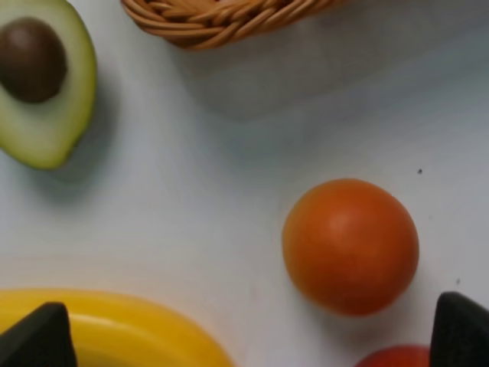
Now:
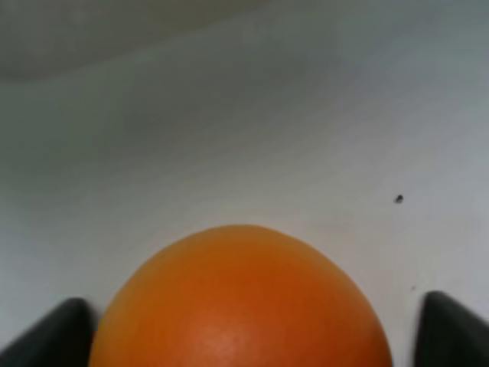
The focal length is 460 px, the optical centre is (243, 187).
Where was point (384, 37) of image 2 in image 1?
[416, 80]
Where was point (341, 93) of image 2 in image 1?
[396, 106]
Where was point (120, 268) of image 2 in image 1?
[289, 194]
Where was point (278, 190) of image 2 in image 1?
[366, 155]
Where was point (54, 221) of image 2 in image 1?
[259, 171]
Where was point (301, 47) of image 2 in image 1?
[375, 86]
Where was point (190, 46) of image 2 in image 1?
[322, 88]
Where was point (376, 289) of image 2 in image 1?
[419, 206]
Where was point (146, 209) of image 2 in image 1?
[301, 165]
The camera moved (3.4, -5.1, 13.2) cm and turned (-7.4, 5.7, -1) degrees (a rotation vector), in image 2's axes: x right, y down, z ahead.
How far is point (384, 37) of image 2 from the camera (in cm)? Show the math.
In image 1: (416, 80)
Lens distortion: small
Corrected for the turn = (416, 80) rotated by (7.4, -5.7, 1) degrees = (373, 22)
Parallax in y = 22 - 37 = -15 px
Pixels from centre = 22 - 187 = -165 px
Depth = (focal length * move down - pixels from centre * move ahead) / parallax = (460 * (-5.1) - (-165) * 13.2) / (-15) = (-2346 - (-2178)) / (-15) = -168 / (-15) = 11.2 cm
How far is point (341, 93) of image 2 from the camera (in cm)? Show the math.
In image 1: (396, 106)
Lens distortion: small
Corrected for the turn = (396, 106) rotated by (7.4, -5.7, 1) degrees = (352, 48)
Parallax in y = 48 - 93 = -45 px
Pixels from centre = 48 - 187 = -139 px
Depth = (focal length * move down - pixels from centre * move ahead) / parallax = (460 * (-5.1) - (-139) * 13.2) / (-45) = (-2346 - (-1834.8)) / (-45) = -511.2 / (-45) = 11.4 cm
